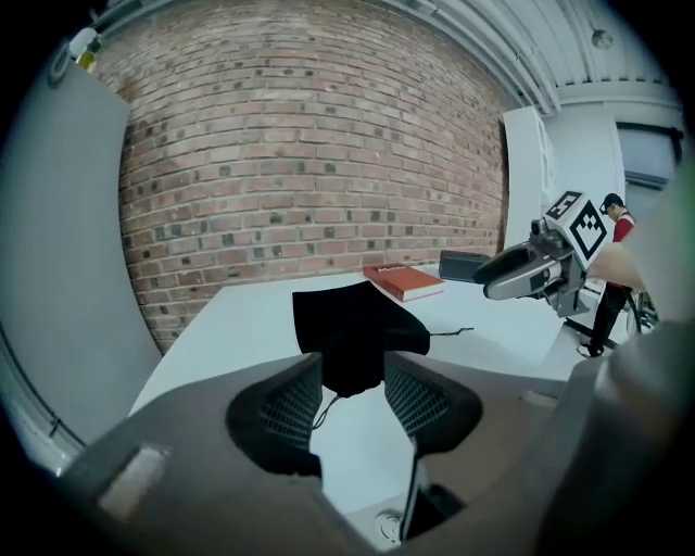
depth to the bag: 0.302 m
